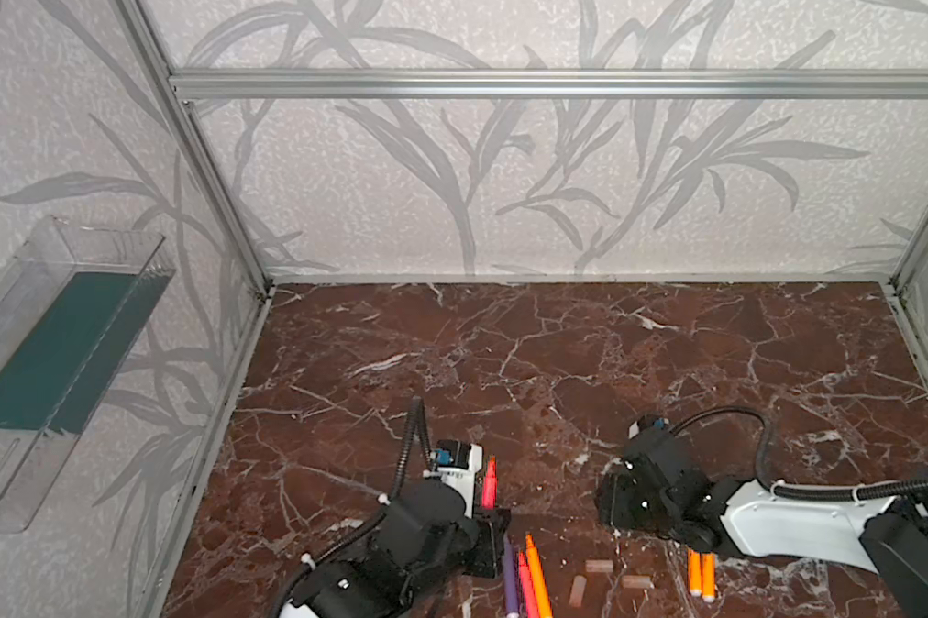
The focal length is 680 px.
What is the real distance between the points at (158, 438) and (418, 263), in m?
0.514
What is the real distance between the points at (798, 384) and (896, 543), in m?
0.633
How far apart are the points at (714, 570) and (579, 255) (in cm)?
60.3
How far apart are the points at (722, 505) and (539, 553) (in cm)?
32.6
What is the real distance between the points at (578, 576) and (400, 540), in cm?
35.4
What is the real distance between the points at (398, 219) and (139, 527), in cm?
60.9
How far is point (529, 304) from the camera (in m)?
1.204
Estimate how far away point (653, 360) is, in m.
1.126
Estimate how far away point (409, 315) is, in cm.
120.1
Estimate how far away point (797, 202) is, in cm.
116.2
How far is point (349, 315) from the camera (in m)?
1.194
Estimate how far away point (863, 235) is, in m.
1.218
